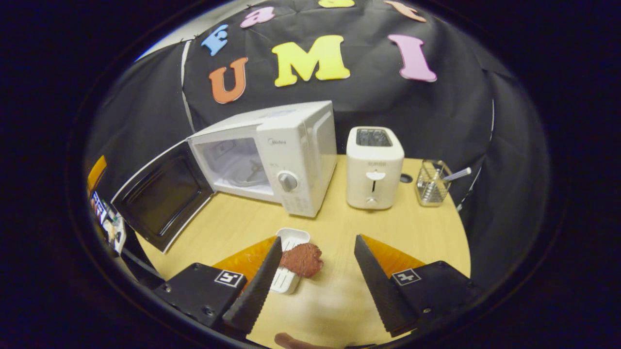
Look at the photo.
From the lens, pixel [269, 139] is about 9.8 in away.
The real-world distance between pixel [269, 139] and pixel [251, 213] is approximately 10.1 in.
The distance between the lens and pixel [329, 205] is 15.6 in.
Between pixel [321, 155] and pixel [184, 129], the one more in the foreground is pixel [321, 155].
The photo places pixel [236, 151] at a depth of 23.8 in.
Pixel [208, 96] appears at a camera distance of 27.6 in.
